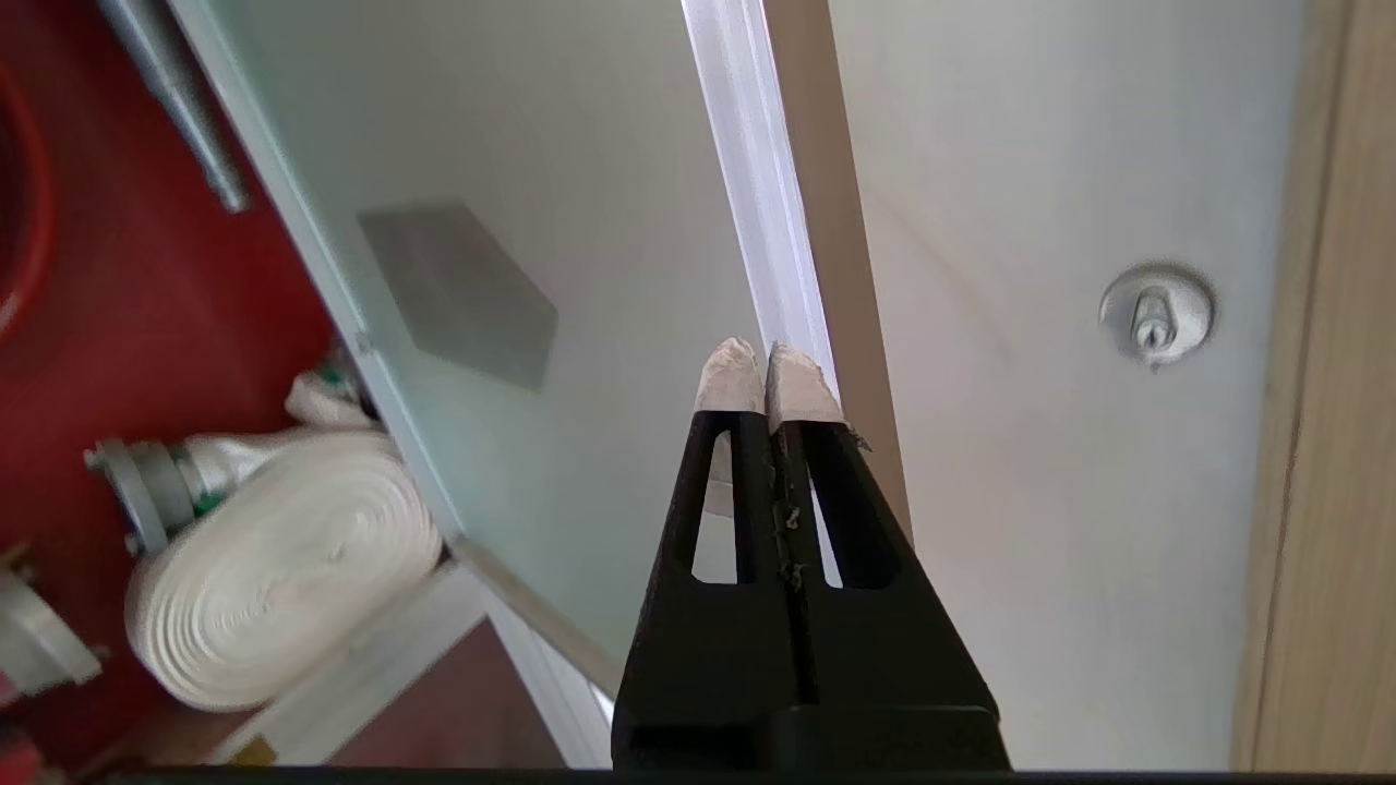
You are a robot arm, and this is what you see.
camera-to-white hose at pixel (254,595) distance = 62.0 cm
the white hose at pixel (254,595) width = 17.0 cm
